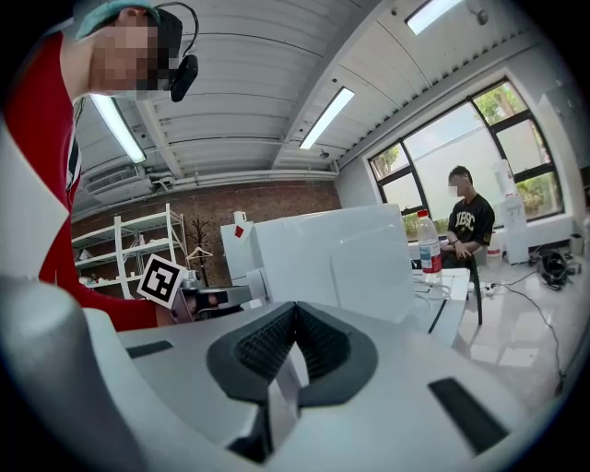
1. For this image, is the camera closer to the microwave at (333, 259) or not, when compared with the point at (284, 297)? True or false?
False
2. For this image, is the camera closer to the point at (219, 204) or not, when compared with the point at (187, 180)? True or false?
False
3. For this image, is the camera closer to the point at (387, 165) or not, when compared with the point at (312, 251)? True or false?
False
